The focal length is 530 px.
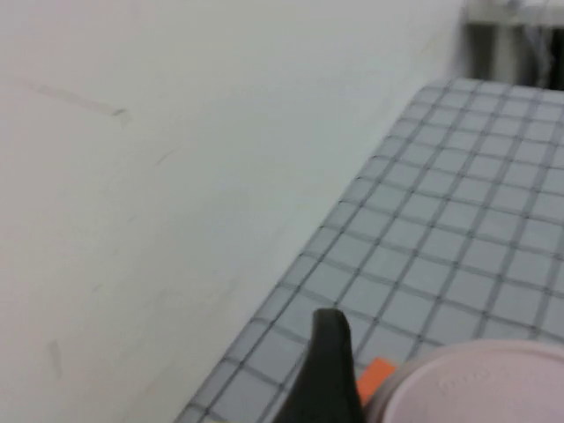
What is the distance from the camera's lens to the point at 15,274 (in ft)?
0.927

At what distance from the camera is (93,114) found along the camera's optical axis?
0.957ft

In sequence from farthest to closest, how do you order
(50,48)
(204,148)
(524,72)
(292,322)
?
(524,72) → (292,322) → (204,148) → (50,48)

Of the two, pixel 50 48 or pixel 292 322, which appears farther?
pixel 292 322

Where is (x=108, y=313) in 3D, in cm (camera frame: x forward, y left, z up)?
(35.7, 11.6, -6.4)

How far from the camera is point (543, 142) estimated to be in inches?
26.92

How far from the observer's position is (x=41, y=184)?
279 millimetres

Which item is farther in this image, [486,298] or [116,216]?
[486,298]

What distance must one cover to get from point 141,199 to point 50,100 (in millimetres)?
95

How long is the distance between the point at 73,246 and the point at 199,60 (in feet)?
0.460

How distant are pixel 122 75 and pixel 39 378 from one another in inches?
7.31

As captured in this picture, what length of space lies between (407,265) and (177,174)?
292mm

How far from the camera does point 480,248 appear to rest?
0.559m

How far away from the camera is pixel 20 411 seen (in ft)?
1.043

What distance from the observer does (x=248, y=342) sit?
525 mm

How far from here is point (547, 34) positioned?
0.810m

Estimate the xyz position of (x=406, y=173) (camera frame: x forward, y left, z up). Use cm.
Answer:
(67.2, -15.4, 5.4)

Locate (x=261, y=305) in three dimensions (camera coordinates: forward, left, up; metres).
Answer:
(0.549, 0.023, -0.091)

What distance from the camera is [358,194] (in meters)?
0.658

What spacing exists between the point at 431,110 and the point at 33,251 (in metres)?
0.628

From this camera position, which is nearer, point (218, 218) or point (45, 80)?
point (45, 80)

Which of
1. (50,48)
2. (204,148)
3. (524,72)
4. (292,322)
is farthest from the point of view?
(524,72)

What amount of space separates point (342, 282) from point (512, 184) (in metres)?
0.238
